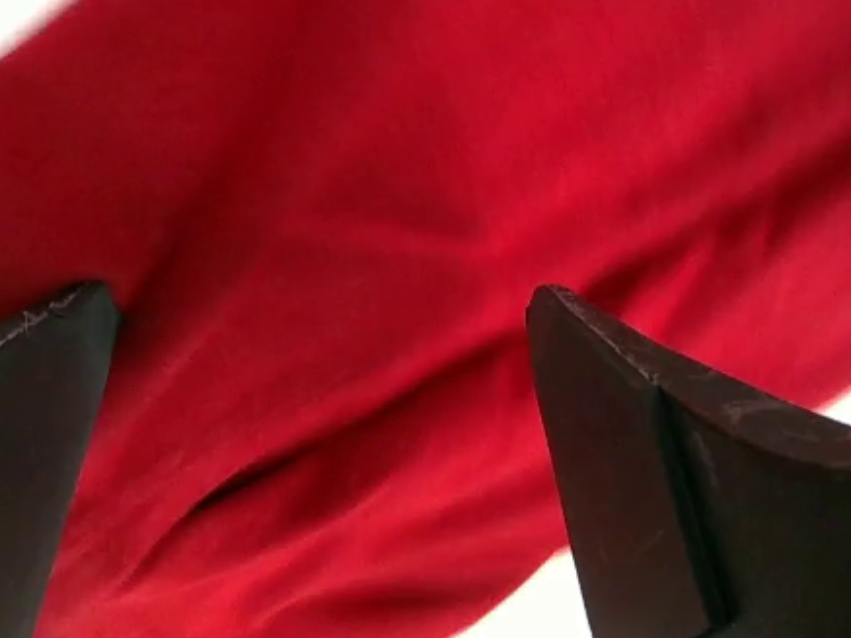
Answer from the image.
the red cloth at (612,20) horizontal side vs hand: right
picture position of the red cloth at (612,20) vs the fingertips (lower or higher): higher
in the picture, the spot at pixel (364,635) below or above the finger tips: below
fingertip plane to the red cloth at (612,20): 4 cm
